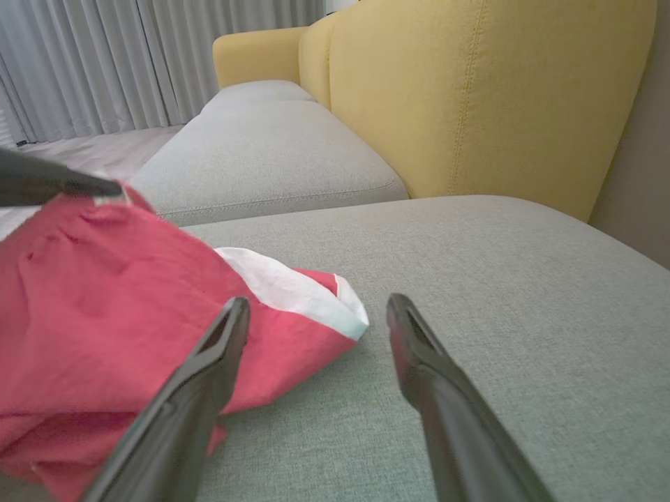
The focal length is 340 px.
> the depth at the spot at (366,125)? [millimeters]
945 mm or so.
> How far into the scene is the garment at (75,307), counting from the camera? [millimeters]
It's roughly 157 mm from the lens.
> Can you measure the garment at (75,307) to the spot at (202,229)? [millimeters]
roughly 234 mm
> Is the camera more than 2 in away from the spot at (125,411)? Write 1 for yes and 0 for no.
1
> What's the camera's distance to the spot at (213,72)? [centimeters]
Somewhere near 319.9 cm.
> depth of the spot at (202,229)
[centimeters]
Somewhere near 38.4 cm.
